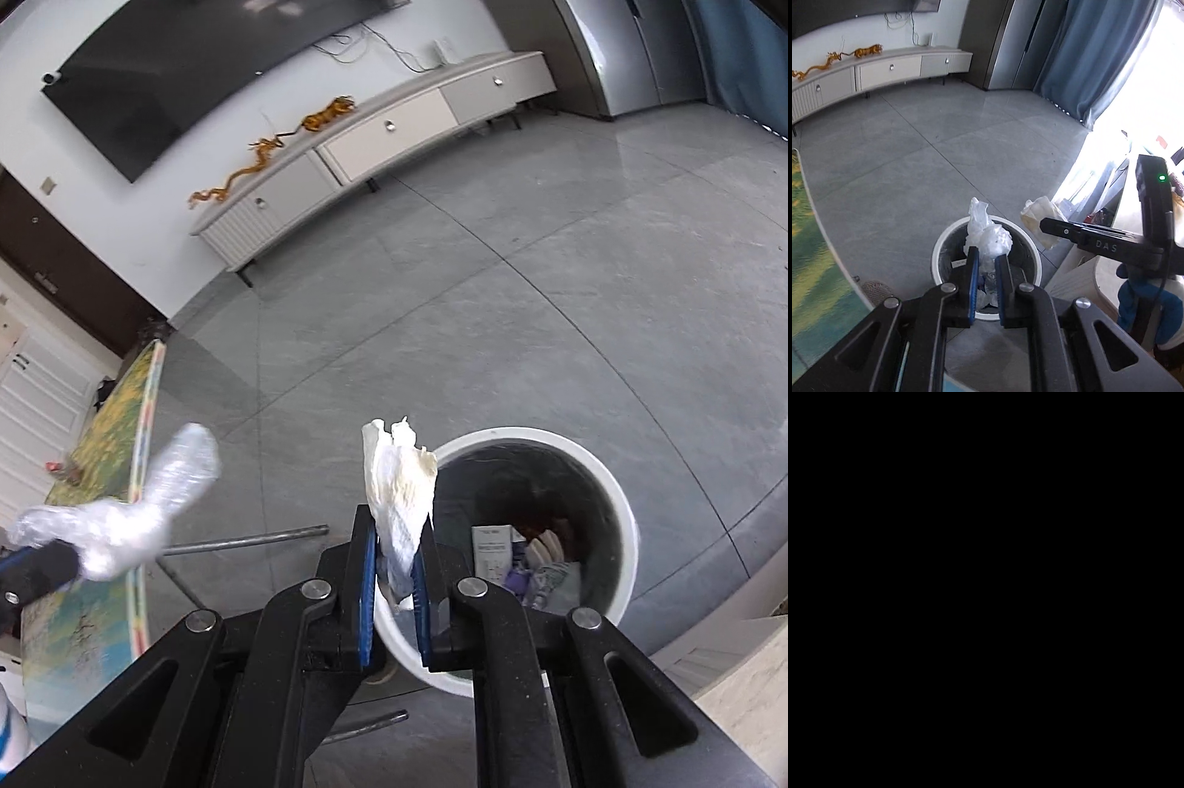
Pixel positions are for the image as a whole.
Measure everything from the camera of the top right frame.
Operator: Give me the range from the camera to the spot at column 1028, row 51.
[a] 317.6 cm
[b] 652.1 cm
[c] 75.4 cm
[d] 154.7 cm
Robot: d
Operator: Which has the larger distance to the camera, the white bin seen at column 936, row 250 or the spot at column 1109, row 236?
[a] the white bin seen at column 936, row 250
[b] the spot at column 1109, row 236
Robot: a
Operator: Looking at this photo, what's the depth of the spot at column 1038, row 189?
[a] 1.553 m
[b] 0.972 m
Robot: b
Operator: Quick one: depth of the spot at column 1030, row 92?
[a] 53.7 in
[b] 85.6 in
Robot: b
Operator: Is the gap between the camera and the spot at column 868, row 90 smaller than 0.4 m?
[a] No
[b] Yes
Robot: a
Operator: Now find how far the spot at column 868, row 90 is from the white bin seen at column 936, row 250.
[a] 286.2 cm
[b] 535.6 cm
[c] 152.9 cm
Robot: c
